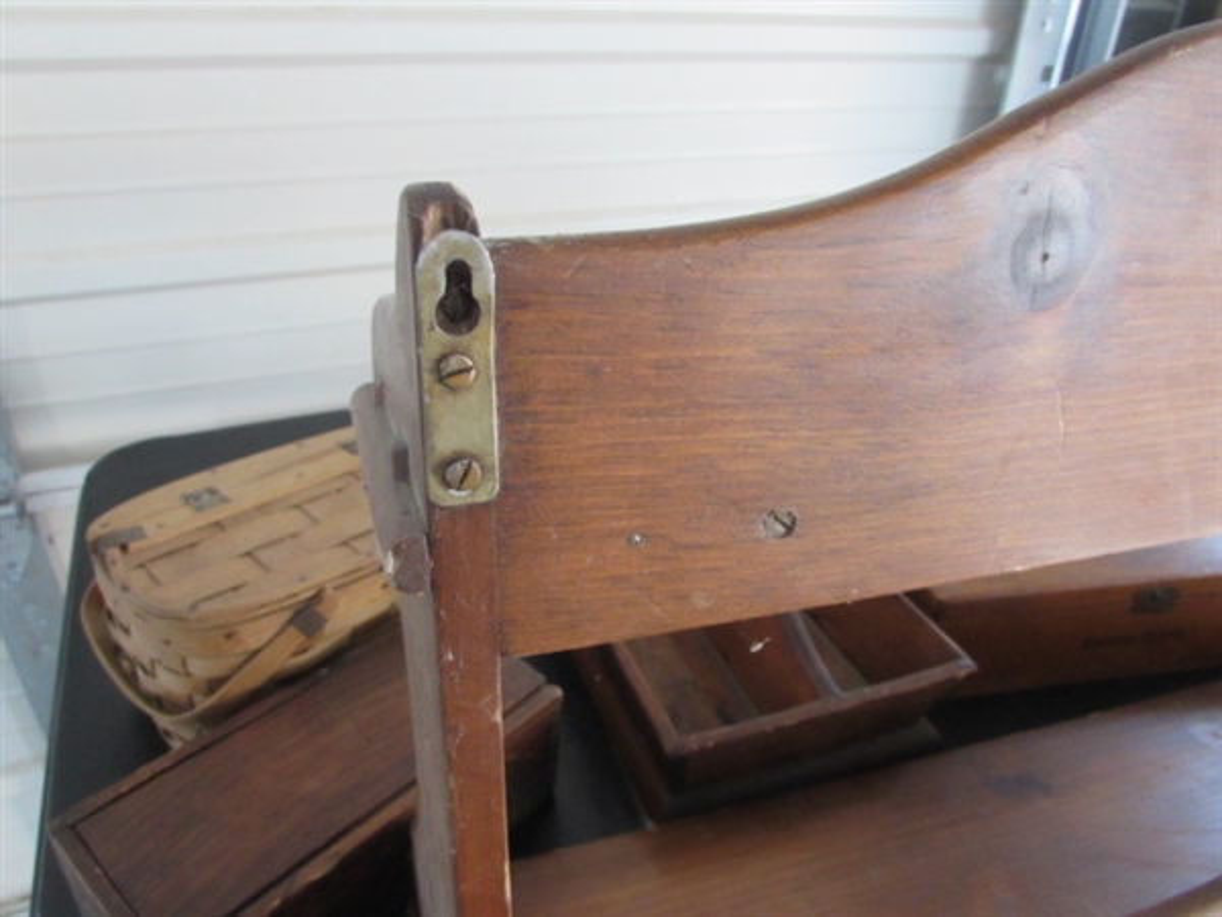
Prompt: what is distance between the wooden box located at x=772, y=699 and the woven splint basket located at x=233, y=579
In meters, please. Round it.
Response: 0.42 metres

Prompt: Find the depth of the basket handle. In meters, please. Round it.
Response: 1.08 metres

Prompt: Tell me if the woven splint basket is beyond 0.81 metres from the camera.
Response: yes

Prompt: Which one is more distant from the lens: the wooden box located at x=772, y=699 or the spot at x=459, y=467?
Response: the wooden box located at x=772, y=699

